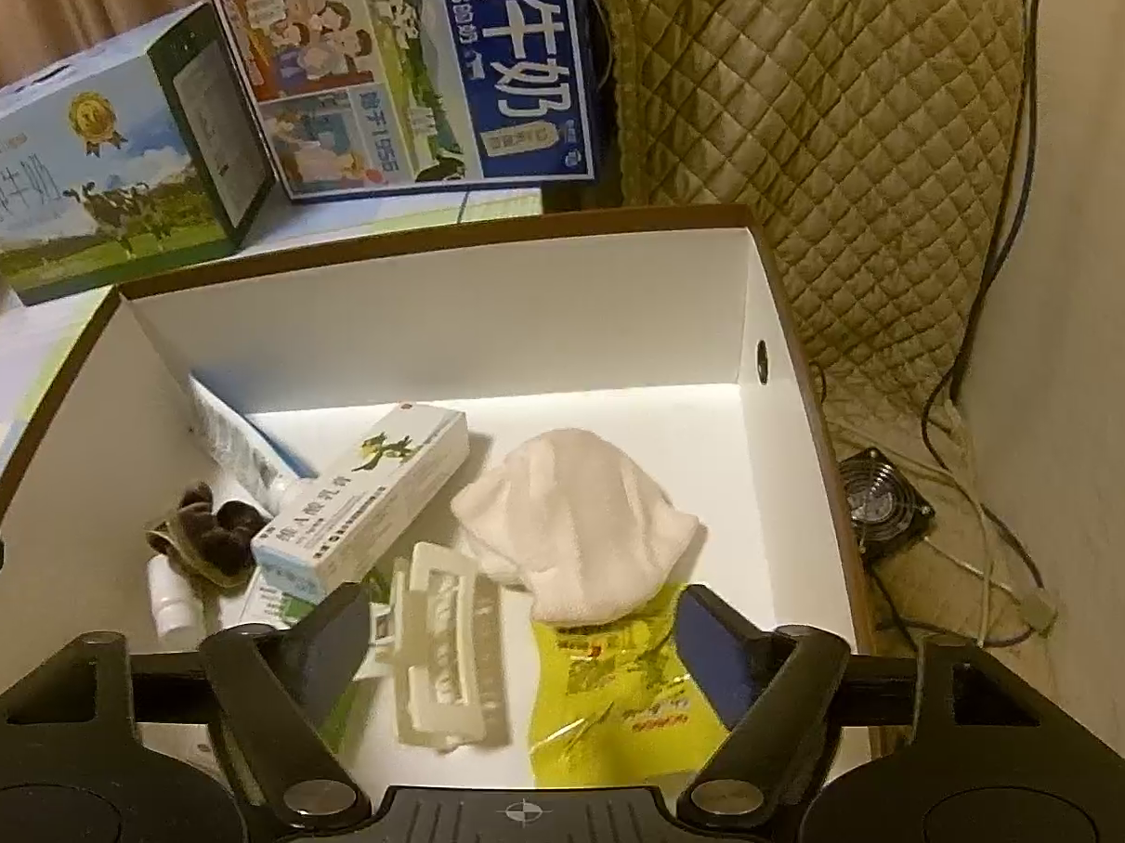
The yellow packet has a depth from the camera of 10 inches.
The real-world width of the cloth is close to 3 inches.
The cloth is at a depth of 11 inches.
